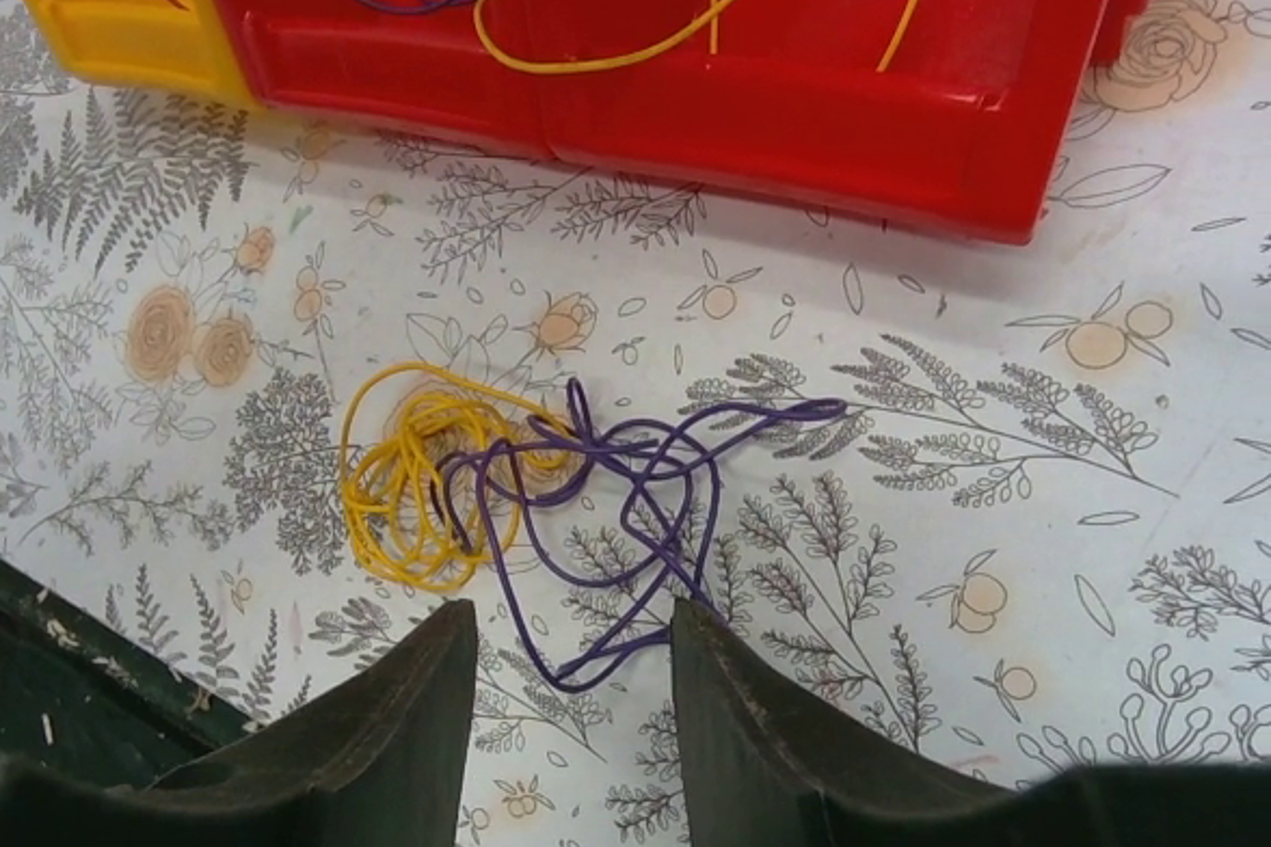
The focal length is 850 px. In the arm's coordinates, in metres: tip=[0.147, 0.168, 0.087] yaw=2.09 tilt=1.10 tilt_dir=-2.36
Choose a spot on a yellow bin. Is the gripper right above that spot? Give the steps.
Yellow bin: at (154, 37)
Where the gripper would land: (715, 630)
Offset right in the image ~ -0.181 m
Offset up in the image ~ 0.206 m
Image right, in the arm's axes = (cos(yaw), sin(yaw)) = (cos(2.09), sin(2.09)) = (-0.496, 0.868)
Image up, in the arm's axes = (-sin(yaw), cos(yaw)) = (-0.868, -0.496)
Move = offset right * image right + offset up * image up = -0.181 * (-0.496, 0.868) + 0.206 * (-0.868, -0.496) = (-0.089, -0.259) m
Target = tip + move = (0.147, 0.168) + (-0.089, -0.259) = (0.058, -0.091) m
Distance to move = sqrt((-0.089)**2 + (-0.259)**2) = 0.274 m
Lined up (within 0.02 m)? 0.274 >= 0.02, so no
